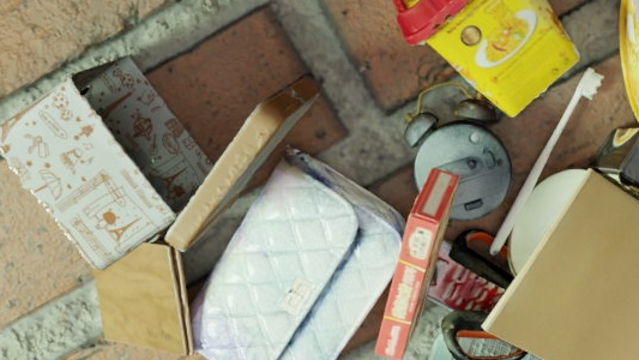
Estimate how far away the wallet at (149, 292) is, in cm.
95.0
